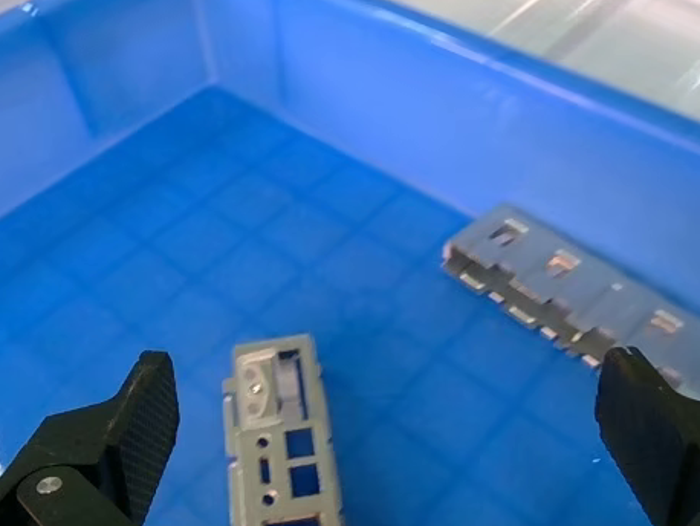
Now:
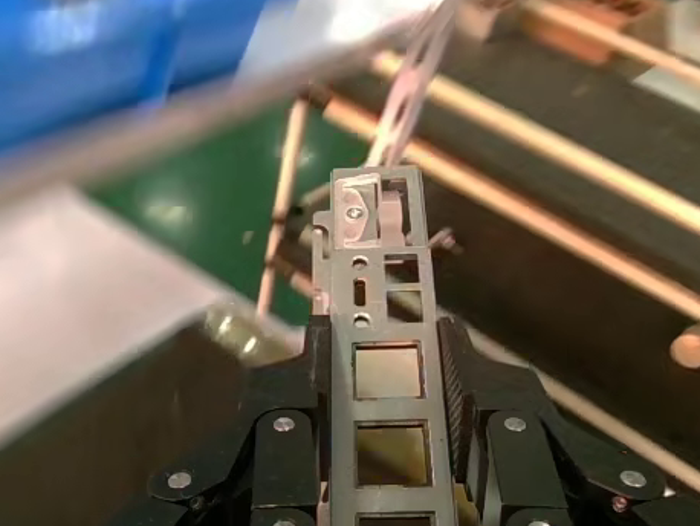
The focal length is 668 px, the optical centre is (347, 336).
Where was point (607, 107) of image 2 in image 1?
out of view
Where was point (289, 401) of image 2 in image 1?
on the gripper
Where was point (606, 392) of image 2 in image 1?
out of view
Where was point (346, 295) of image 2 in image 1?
moved
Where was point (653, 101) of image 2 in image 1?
out of view
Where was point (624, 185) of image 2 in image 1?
out of view
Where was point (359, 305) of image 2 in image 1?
moved
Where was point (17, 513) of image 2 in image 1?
out of view
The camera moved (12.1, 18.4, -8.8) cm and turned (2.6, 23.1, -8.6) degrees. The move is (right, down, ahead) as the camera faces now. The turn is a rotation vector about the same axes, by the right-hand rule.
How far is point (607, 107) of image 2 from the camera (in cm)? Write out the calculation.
In image 1: out of view, so can't triangulate
Depth by eye ~ 136.9 cm
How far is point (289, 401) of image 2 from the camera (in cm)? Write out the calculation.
In image 1: it moves with the camera, so can't triangulate
Depth by eye ~ 13.0 cm
